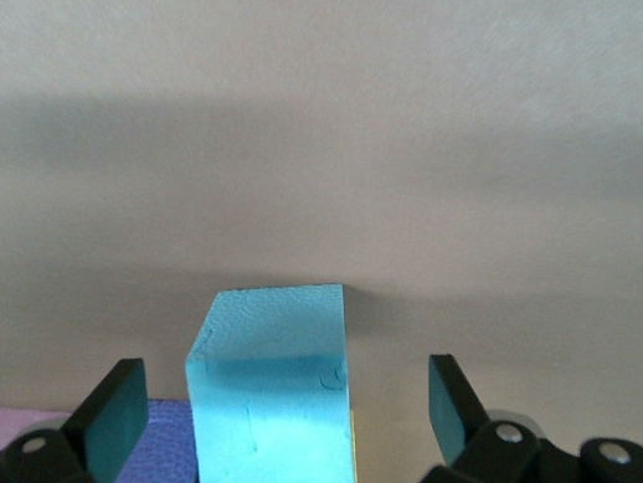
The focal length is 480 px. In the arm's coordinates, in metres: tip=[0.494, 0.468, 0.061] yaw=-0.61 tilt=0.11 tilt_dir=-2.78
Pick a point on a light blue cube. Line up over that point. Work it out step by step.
Light blue cube: at (274, 385)
Where the gripper would land: (292, 344)
Offset right in the image ≈ -0.006 m
Offset up in the image ≈ -0.013 m
Image right, in the arm's axes = (cos(yaw), sin(yaw)) = (cos(-0.61), sin(-0.61)) = (0.820, -0.573)
Image up, in the arm's axes = (-sin(yaw), cos(yaw)) = (0.573, 0.820)
Move = offset right × image right + offset up × image up = -0.006 × (0.820, -0.573) + (-0.013) × (0.573, 0.820) = (-0.012, -0.007) m
Target = tip + move = (0.494, 0.468) + (-0.012, -0.007) = (0.482, 0.461) m
Length of the move = √((-0.012)² + (-0.007)²) = 0.014 m
Lined up before moving (within 0.02 m)? 0.014 < 0.02, so yes
